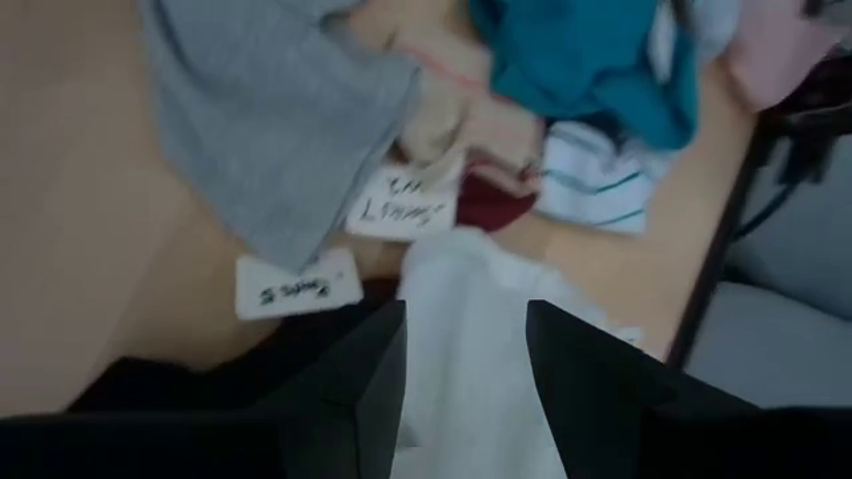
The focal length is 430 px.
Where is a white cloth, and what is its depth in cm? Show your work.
Location: (599, 184)
Endpoints: (586, 225), (611, 141)
Size in the image = √((611 - 586)² + (225 - 141)²) = 88 px
True size ≈ 4.9 cm
Distance from the camera = focal length · true size / size in the image = 430 · 4.9 / 88 = 23.9 cm
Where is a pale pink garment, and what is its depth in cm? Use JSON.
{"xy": [782, 41], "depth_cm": 29.4}
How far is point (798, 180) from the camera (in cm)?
27.9
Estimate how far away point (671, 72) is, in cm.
25.2
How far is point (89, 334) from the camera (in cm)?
17.5
